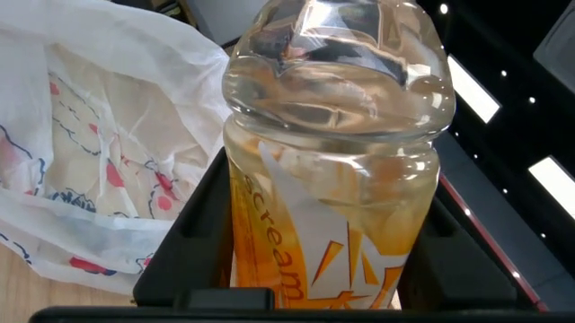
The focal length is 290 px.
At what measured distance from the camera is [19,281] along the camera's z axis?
0.166 m

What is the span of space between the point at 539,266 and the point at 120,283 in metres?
2.353

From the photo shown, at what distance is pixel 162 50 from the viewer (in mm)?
371

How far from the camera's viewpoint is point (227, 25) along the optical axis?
578 millimetres

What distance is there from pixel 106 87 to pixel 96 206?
17.4cm

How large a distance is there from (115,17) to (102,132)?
0.118 m

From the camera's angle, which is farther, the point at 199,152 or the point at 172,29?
the point at 199,152

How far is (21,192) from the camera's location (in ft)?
0.622

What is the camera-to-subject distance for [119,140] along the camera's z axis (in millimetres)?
329

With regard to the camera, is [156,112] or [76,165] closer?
[76,165]

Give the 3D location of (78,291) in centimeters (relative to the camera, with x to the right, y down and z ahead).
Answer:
(-13.5, 8.6, 19.4)

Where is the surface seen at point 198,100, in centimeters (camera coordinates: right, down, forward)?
(-12.2, -8.7, 41.9)

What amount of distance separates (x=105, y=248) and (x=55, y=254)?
3.3cm

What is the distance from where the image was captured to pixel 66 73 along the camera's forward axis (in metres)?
0.303

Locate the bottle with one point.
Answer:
[337, 179]

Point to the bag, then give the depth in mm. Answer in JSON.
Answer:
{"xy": [99, 170], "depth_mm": 270}

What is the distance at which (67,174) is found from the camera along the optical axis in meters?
0.235

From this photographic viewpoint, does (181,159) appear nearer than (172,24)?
No

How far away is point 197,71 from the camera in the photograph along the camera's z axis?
408 mm
